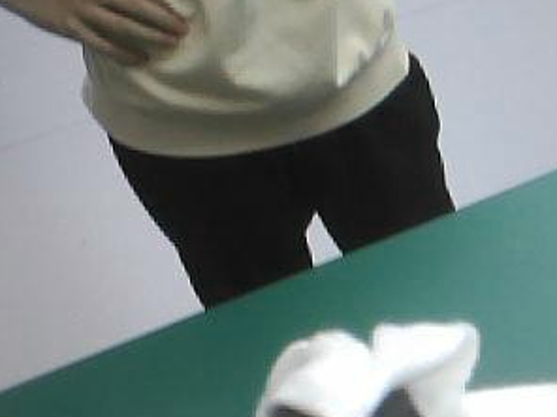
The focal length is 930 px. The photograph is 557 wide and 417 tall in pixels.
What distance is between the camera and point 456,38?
7.859 feet

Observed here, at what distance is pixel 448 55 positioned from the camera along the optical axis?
2336 mm

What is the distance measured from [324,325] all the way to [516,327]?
0.463 ft

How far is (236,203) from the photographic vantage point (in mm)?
976

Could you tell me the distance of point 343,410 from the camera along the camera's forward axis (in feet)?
0.346

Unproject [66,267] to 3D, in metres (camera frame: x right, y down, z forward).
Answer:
(-0.465, 0.131, 2.103)

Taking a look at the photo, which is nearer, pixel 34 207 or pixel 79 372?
pixel 79 372

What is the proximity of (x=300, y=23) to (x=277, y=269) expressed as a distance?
0.321 m

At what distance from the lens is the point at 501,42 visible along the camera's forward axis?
2.351m

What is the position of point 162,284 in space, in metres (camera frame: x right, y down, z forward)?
(-0.246, 0.163, 2.014)

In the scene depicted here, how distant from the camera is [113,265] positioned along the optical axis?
2.085 meters

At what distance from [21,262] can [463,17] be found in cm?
128.6

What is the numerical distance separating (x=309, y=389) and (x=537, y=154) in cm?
194.8

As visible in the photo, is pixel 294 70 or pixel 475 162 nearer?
pixel 294 70

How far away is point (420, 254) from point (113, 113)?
340 mm

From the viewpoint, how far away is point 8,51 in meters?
2.905

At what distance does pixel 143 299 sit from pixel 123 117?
3.727 ft

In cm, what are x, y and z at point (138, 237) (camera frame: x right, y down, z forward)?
(-31.7, 6.6, 214.5)

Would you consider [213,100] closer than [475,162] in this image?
Yes

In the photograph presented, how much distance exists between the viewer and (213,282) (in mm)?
1068

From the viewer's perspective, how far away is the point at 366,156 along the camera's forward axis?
0.985 metres
